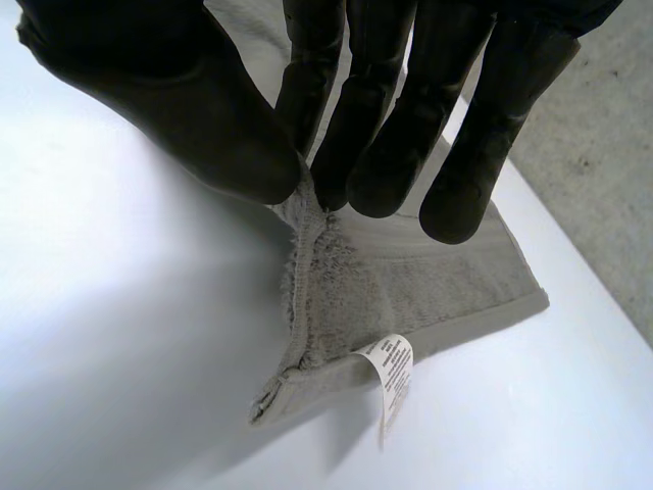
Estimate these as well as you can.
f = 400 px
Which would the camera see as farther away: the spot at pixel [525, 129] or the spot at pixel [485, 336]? spot at pixel [525, 129]
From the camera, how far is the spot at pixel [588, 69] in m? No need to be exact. 0.54
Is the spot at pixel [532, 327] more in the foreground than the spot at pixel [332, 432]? No.
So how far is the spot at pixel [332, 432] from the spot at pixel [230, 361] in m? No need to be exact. 0.07
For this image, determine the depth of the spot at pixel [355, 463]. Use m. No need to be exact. 0.21
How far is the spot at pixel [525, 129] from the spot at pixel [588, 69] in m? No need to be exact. 0.11
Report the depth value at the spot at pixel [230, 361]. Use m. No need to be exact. 0.19
